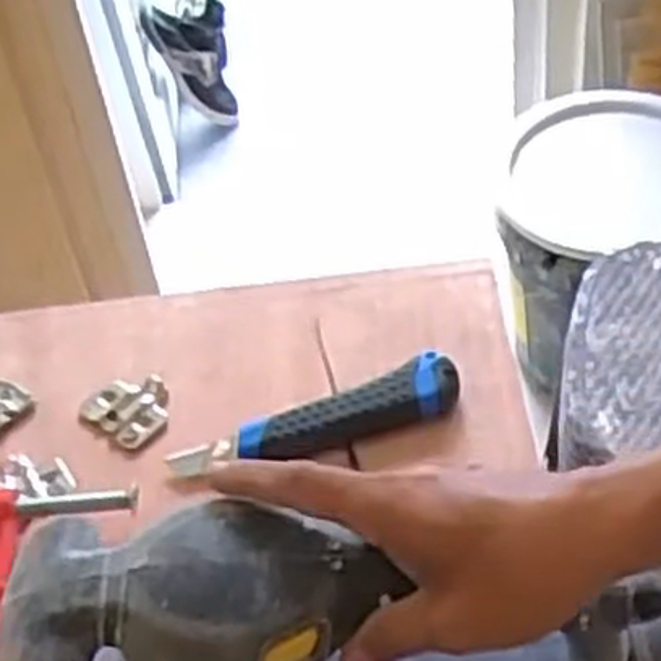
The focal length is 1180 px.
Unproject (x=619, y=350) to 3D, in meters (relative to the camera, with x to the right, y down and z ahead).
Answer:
(0.275, 0.019, 1.113)

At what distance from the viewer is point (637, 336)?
1.127 meters

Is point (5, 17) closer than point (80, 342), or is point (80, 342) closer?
point (80, 342)

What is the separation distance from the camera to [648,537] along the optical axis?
39.8cm

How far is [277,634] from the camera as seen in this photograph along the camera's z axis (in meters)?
0.436

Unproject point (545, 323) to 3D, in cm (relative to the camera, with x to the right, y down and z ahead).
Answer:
(27.2, -0.9, 148.8)

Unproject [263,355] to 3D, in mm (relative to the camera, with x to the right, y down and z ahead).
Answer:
(-42, 16, 740)

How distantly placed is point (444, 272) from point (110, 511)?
10.24 inches

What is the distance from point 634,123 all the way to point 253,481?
1.191 m

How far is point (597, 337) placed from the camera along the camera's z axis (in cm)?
112.2

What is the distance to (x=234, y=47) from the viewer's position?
8.448 ft

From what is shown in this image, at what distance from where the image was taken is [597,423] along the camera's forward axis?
106.5cm

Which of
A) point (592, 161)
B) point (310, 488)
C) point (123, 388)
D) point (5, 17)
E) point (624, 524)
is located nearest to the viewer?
point (624, 524)

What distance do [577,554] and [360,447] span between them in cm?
28.3

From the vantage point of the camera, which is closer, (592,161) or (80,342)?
(80,342)

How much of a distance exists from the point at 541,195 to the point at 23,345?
0.970m

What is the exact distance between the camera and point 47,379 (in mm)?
738

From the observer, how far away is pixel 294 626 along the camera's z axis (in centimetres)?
43.7

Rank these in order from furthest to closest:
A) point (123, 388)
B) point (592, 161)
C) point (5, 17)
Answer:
point (592, 161) → point (5, 17) → point (123, 388)

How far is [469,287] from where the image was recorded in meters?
0.745

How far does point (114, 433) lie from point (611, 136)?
101.2 centimetres

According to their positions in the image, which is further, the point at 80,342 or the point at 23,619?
the point at 80,342

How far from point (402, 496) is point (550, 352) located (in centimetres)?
118.6
